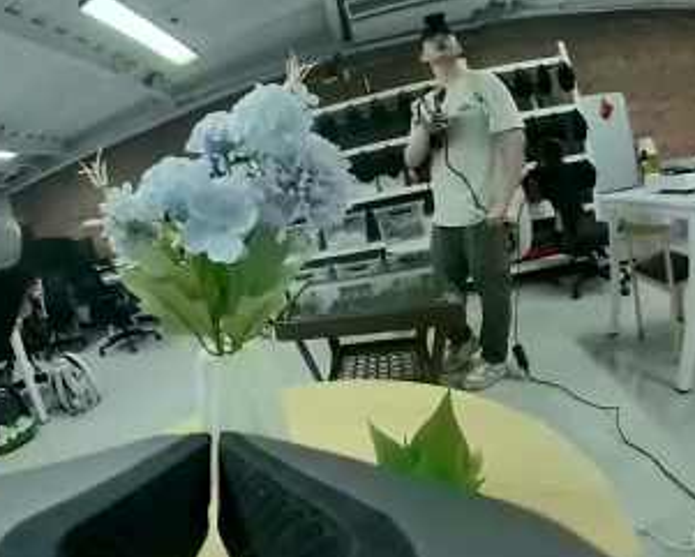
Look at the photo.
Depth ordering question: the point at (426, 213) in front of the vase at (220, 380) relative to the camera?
nope

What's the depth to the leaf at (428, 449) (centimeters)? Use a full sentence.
From the lens, the leaf at (428, 449) is about 27.6 centimeters away.

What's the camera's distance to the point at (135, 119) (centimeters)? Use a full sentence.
The estimated depth of the point at (135, 119) from the camera is 354.7 centimeters.

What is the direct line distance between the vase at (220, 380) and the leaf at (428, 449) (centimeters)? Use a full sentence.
Going straight from the vase at (220, 380) to the leaf at (428, 449) covers 17.4 centimeters.

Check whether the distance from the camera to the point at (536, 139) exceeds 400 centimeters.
nope

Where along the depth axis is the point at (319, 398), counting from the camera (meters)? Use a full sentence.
The camera sees the point at (319, 398) at a depth of 0.566 meters.

